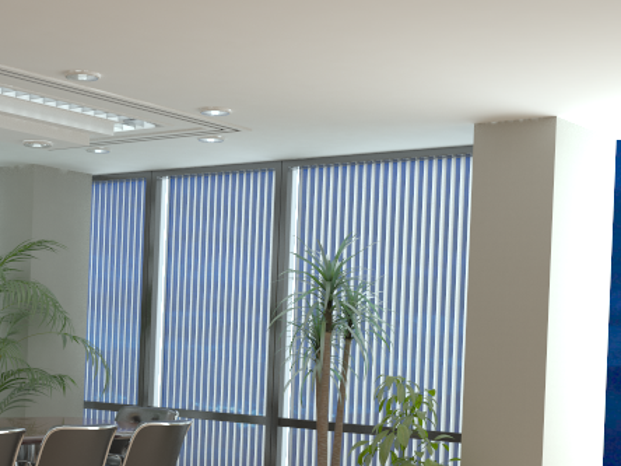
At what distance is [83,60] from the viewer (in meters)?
7.24

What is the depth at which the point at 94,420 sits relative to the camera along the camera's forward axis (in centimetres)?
974

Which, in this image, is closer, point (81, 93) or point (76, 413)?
point (81, 93)

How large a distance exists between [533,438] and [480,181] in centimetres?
184

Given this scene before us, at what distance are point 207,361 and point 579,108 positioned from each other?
4.49 metres

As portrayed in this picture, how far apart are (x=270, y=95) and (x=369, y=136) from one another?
1673mm

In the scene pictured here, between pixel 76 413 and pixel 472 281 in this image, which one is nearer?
pixel 472 281

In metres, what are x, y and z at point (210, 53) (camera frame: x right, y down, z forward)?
(-0.57, -1.00, 7.04)

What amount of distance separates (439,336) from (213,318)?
233 cm

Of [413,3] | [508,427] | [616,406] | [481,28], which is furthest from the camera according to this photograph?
[616,406]

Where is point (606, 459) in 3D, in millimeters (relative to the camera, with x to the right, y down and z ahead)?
(7833, 6077, 33762)

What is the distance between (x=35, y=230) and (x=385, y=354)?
3755 millimetres

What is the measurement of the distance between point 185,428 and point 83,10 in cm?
357

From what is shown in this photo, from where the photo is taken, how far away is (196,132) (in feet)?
31.3

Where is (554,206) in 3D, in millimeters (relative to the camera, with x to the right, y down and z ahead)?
(1637, -165, 8721)

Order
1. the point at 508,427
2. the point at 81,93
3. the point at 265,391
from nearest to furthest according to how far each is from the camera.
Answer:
1. the point at 81,93
2. the point at 508,427
3. the point at 265,391

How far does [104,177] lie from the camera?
12193 mm

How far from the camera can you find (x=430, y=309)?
33.4ft

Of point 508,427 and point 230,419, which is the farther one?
point 230,419

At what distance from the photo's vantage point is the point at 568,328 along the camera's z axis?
891 centimetres

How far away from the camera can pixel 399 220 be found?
10.5 m

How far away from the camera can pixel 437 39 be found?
6681 millimetres

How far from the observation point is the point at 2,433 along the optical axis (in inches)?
279
